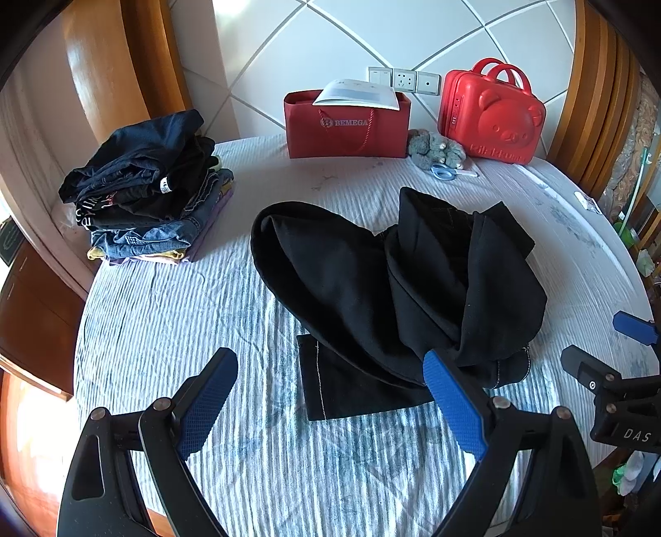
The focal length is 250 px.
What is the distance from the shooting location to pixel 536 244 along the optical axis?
1.218 ft

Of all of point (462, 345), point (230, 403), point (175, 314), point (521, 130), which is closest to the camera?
point (462, 345)

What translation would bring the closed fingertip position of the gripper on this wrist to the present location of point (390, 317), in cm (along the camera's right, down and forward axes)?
(6.4, 0.3, 12.0)

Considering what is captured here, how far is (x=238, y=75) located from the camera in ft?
2.039

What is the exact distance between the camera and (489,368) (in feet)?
0.740

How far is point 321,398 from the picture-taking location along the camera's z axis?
25.3 centimetres

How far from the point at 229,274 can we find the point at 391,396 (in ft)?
0.929

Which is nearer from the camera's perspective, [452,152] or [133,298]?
[133,298]

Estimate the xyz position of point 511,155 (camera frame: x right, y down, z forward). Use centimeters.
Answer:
(51.2, -35.1, 50.3)

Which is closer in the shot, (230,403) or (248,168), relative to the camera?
(230,403)

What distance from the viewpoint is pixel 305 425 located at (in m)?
0.245

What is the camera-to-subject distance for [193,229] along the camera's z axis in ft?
1.177

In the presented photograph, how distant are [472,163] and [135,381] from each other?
32.91 inches

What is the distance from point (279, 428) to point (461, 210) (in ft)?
1.542

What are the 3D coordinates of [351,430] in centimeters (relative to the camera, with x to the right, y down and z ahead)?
(2.5, 16.1, 23.9)

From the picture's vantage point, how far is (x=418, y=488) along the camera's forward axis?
18.7 centimetres

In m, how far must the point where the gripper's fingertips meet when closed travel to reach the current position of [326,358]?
0.159

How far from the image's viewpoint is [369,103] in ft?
1.299

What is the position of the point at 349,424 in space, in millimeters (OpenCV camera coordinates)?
(23, 156, 243)

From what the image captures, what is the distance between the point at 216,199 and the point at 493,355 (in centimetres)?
48.4

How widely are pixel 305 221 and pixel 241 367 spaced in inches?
7.50

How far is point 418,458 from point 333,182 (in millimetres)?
483

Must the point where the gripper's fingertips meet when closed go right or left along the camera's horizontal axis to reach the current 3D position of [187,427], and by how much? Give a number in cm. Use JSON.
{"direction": "left", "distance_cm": 4.6}

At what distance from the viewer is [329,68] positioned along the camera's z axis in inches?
24.51

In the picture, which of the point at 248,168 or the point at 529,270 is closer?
the point at 529,270

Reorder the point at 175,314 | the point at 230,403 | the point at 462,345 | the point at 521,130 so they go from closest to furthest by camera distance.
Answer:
the point at 462,345 → the point at 230,403 → the point at 175,314 → the point at 521,130

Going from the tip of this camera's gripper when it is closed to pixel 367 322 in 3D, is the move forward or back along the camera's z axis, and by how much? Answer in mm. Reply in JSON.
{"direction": "forward", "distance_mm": 117}
